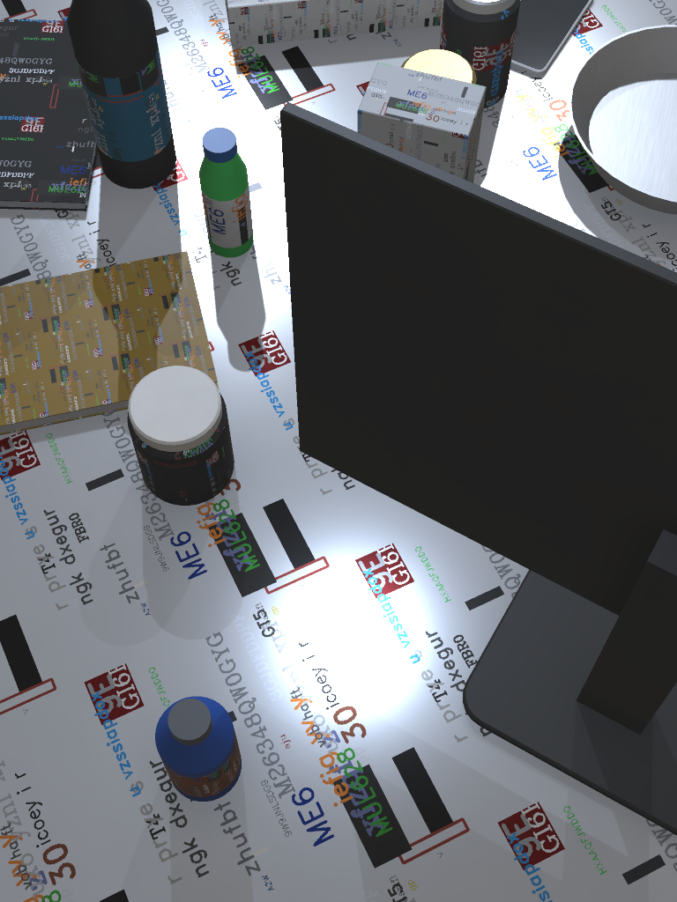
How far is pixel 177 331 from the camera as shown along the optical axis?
118.2 cm

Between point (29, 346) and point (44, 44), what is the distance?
388 millimetres

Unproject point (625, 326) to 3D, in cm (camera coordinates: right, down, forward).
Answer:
(14.7, -6.4, 65.6)

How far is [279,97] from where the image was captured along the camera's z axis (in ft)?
4.408

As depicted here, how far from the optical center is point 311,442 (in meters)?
0.963

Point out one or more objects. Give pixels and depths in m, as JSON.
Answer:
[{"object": "jar", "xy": [181, 435], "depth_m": 1.020}]

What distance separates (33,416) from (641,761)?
0.591m

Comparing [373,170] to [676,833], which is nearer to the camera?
[373,170]

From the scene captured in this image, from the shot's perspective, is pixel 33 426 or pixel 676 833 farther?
pixel 33 426

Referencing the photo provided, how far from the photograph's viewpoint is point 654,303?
24.81 inches

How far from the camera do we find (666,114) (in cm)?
132.6

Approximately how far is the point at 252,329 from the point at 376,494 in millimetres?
208

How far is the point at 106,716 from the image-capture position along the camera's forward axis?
1.021m

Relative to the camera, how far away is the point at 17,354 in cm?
117.0

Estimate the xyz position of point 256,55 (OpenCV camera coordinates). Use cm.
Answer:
(-8.8, -42.3, 137.3)

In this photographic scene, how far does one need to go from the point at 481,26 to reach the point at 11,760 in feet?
2.601

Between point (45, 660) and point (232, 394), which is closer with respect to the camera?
point (45, 660)

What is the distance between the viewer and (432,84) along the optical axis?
1.147m
